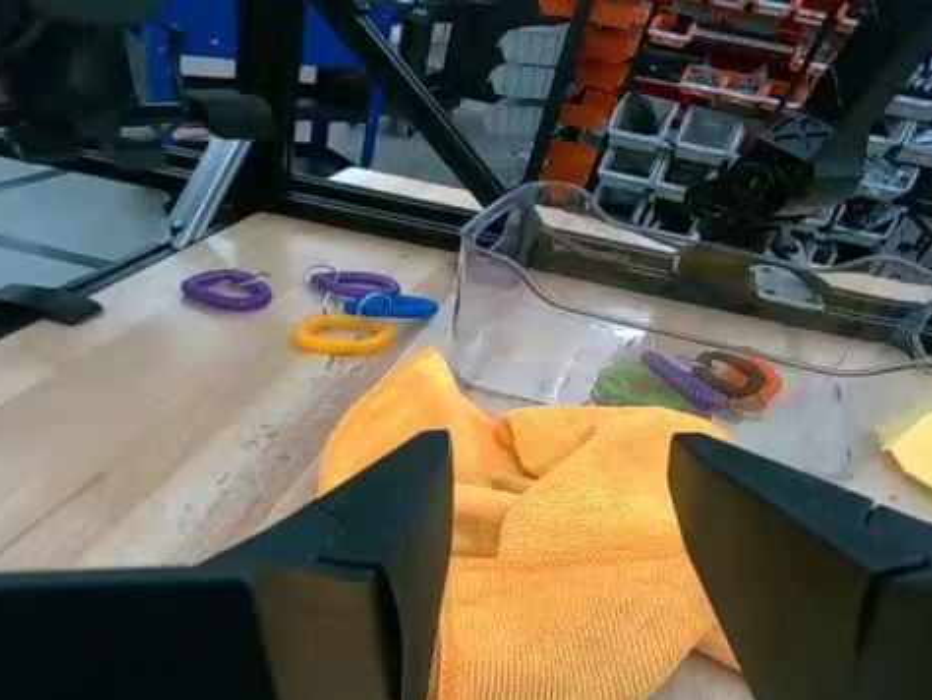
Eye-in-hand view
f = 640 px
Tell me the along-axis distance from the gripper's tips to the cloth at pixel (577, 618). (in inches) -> 3.6 in
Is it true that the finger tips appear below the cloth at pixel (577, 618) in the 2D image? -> no
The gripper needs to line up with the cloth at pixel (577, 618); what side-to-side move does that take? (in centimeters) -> 2.3 cm right
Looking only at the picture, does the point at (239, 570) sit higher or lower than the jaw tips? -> lower
